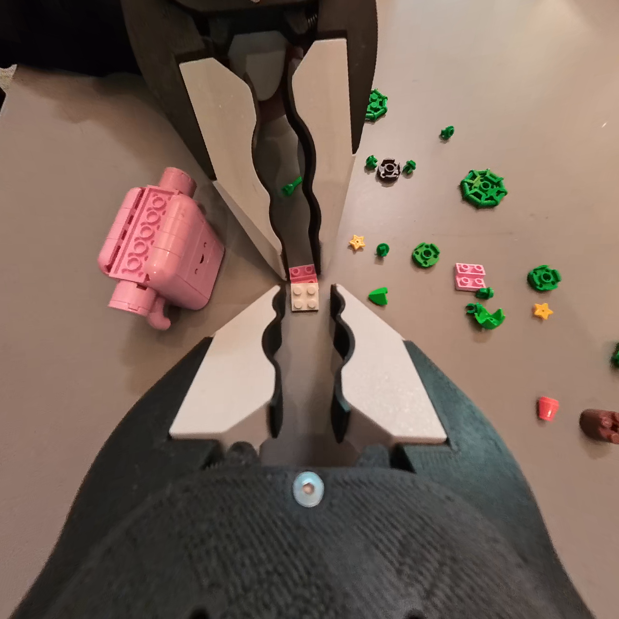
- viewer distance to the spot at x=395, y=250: 6.6 in.
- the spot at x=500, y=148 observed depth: 7.3 in.
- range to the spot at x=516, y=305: 6.2 in.
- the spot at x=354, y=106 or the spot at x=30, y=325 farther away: The spot at x=30, y=325.
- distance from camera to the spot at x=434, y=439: 2.5 in.
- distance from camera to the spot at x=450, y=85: 7.9 in.
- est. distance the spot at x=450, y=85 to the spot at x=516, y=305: 7.0 in.
